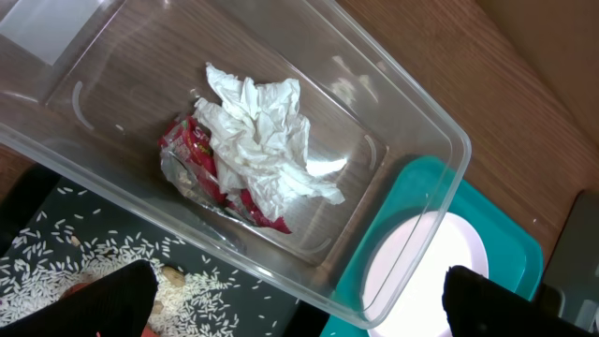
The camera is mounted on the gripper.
**Depth estimate for the point at (485, 247), please.
a. 20 centimeters
b. 43 centimeters
c. 29 centimeters**
b

**Depth estimate for the point at (538, 279), please.
a. 45 centimeters
b. 65 centimeters
c. 31 centimeters
d. 22 centimeters**
a

**Depth estimate for the point at (415, 266), please.
a. 16 centimeters
b. 42 centimeters
c. 68 centimeters
d. 26 centimeters**
d

**Depth estimate for the point at (460, 50), please.
a. 27 centimeters
b. 39 centimeters**
b

**Depth estimate for the point at (445, 40), please.
a. 38 centimeters
b. 24 centimeters
c. 62 centimeters**
a

**Depth estimate for the point at (562, 267), please.
a. 79 centimeters
b. 27 centimeters
c. 46 centimeters
d. 136 centimeters**
c

**Guess how far the point at (467, 24) is from the lens.
a. 40 centimeters
b. 17 centimeters
c. 61 centimeters
d. 26 centimeters**
a

